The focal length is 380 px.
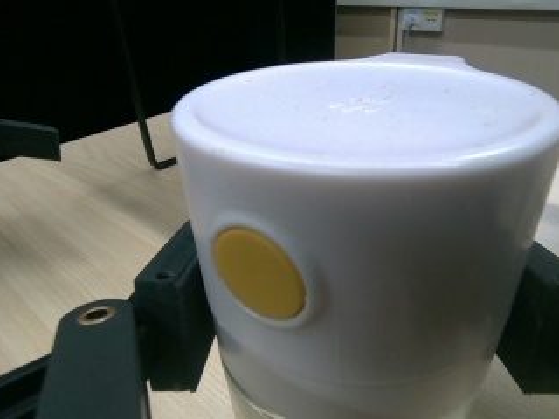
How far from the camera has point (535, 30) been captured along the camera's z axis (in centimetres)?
127.7

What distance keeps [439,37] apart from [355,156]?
1.711 m

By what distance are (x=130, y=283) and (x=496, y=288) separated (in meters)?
0.257

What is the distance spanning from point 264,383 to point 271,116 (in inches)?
1.97

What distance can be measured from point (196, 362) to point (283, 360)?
0.023 metres

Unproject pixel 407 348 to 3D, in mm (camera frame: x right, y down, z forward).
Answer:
(21, 23, 60)

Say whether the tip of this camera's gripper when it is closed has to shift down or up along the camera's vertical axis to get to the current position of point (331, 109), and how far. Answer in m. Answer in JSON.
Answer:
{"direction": "up", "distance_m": 0.023}

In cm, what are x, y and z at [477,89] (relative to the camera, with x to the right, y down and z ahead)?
(3.7, -2.2, 6.8)

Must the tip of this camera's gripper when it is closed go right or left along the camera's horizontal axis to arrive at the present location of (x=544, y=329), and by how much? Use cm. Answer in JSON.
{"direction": "right", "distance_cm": 3.2}

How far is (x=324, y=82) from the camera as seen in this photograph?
76 mm

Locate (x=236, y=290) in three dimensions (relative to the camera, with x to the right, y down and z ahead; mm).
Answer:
(-7, 14, 64)

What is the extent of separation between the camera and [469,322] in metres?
0.061

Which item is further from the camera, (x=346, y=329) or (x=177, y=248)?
(x=177, y=248)

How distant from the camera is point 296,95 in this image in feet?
0.231

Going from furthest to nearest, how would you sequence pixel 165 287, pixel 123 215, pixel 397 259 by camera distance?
pixel 123 215 → pixel 165 287 → pixel 397 259

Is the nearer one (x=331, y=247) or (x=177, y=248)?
(x=331, y=247)

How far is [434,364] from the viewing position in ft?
0.207

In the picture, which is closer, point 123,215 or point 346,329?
point 346,329

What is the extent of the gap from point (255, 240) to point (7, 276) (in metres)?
0.301

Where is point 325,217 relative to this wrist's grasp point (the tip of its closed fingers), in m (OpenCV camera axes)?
(-0.012, -0.006, -0.062)

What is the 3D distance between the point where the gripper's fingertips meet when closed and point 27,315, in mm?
233

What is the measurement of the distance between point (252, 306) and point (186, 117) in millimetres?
33

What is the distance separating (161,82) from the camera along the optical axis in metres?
0.994

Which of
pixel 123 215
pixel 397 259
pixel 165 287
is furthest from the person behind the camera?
pixel 123 215

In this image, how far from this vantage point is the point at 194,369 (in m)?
0.079

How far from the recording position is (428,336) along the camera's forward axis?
59mm

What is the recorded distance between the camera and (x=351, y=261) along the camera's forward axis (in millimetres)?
52
